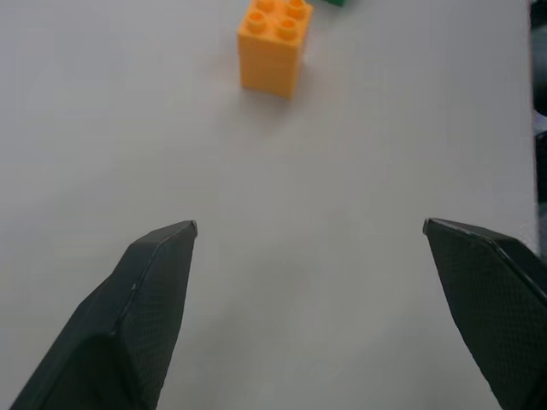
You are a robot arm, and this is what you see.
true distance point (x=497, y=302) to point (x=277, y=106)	13.3 cm
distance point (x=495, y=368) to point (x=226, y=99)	15.2 cm
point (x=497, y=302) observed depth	6.9 cm
